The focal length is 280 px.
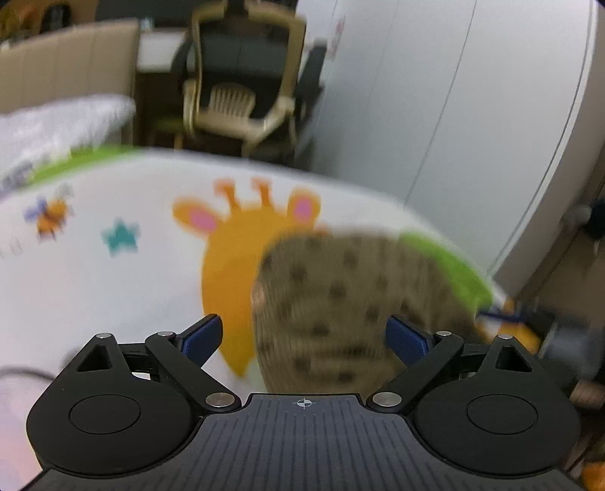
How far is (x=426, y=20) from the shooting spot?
65.3 cm

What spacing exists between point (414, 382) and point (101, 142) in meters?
0.77

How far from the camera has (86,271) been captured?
20.1 centimetres

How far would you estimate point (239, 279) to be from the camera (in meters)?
0.25

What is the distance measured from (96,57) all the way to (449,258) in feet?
4.31

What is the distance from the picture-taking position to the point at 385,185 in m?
1.01

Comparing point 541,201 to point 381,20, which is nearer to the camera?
point 541,201

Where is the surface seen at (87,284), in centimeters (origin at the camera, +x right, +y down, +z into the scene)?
(-18.7, 3.0, 19.3)

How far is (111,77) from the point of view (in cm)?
77.4

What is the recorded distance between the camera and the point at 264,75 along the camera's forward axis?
3.105 ft

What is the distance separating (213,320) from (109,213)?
0.23m

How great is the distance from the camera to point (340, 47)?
3.659 ft

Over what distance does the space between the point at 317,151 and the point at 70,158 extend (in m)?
1.25

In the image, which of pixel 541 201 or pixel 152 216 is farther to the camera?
pixel 541 201

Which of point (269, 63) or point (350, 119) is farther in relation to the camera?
point (350, 119)

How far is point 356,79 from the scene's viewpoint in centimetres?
106.4

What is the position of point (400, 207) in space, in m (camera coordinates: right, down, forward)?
(0.158, -0.069, 0.452)

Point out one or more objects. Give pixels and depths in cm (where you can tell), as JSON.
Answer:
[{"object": "garment", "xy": [333, 295]}, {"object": "blanket", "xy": [114, 295], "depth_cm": 19.6}]
